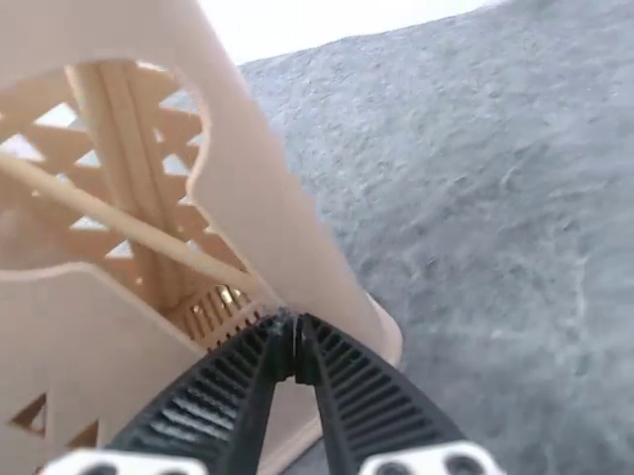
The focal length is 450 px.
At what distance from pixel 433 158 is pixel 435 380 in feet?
0.378

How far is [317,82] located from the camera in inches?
12.96

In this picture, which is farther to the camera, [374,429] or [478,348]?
[478,348]

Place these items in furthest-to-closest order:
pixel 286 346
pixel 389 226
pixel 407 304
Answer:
pixel 389 226, pixel 407 304, pixel 286 346

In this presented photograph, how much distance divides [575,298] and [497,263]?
2.9 cm

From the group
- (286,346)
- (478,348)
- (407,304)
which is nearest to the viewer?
(286,346)

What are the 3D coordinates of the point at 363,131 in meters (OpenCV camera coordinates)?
(0.021, -0.063, 0.264)

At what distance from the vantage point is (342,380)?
100 millimetres

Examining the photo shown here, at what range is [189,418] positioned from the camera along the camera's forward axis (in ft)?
0.283

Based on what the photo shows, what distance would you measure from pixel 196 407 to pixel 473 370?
94 mm

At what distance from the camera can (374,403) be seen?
9.3 centimetres

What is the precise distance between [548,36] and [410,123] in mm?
90

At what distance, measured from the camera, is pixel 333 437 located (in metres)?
0.086

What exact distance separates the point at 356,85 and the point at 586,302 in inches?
8.26

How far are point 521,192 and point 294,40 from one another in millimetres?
269

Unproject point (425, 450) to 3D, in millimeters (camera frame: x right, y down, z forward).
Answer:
(17, 36, 77)

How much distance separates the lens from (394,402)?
0.092 m

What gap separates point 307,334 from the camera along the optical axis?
0.117m

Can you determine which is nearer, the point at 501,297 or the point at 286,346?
the point at 286,346

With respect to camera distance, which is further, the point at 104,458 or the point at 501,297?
the point at 501,297

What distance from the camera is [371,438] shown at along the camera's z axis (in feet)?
0.270

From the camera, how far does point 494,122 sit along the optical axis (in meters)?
0.222

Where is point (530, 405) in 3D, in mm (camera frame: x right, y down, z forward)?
(60, 50, 134)
